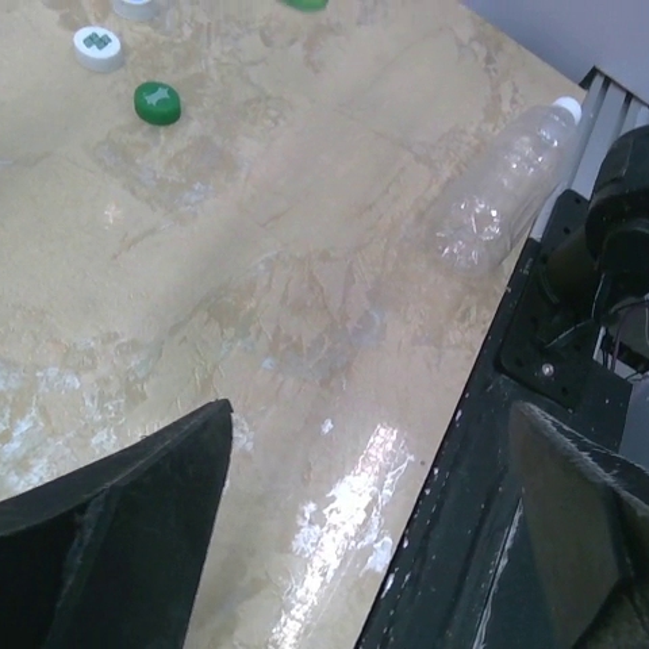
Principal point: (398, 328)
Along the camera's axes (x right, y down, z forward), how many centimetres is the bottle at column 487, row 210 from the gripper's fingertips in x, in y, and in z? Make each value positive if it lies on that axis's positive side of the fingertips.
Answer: (6.9, -10.5, 21.2)
